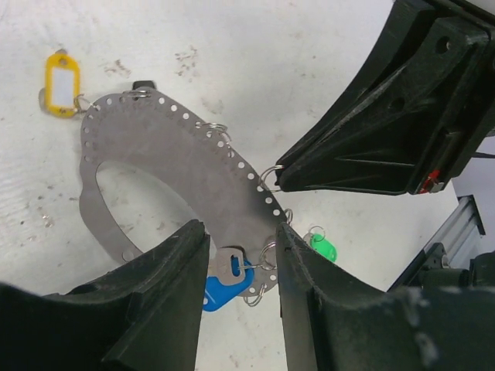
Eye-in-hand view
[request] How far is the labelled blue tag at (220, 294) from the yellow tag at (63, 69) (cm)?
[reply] 20.1 cm
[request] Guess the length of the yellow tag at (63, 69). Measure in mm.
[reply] 52 mm
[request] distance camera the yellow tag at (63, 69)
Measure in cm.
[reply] 24.8 cm
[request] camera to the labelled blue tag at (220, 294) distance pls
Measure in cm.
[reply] 22.9 cm
